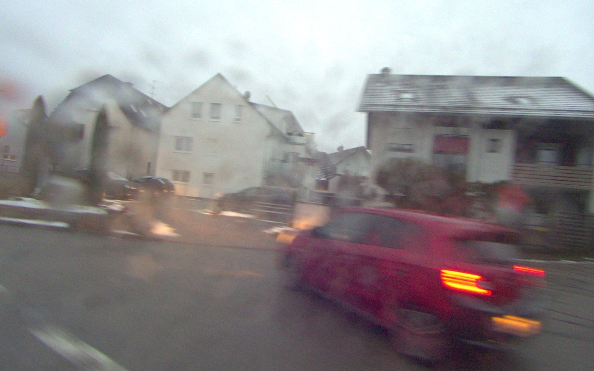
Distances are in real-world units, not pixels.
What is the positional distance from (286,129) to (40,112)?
22.3 meters

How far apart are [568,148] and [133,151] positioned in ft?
110

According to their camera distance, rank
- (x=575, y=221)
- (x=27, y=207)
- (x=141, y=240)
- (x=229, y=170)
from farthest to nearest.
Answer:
(x=229, y=170)
(x=575, y=221)
(x=27, y=207)
(x=141, y=240)

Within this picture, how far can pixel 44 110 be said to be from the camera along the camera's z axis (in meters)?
14.3

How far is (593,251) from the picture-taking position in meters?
14.4

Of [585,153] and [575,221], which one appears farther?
[585,153]

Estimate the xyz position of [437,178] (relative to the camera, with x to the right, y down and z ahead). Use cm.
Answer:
(584, -28, 1376)

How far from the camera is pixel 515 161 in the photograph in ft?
62.9

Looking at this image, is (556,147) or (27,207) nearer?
(27,207)

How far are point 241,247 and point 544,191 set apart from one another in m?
18.3

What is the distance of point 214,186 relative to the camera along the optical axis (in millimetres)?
28830

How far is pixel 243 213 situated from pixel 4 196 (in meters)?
9.63

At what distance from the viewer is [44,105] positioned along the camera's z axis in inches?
565

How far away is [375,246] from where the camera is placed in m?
3.82

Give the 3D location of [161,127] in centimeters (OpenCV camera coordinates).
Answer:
(-1203, -488, 3004)

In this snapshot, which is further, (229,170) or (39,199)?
(229,170)

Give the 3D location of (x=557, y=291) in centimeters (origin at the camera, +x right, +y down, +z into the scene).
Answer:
(576, 225, 715)

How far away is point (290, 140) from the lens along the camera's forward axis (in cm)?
3171

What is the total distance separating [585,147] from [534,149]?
2.36 meters

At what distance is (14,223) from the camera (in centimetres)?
868

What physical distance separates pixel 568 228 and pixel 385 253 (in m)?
15.4

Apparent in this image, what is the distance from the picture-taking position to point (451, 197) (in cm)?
1405

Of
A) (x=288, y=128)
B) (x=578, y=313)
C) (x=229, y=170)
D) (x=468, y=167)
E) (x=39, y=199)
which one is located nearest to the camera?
(x=578, y=313)
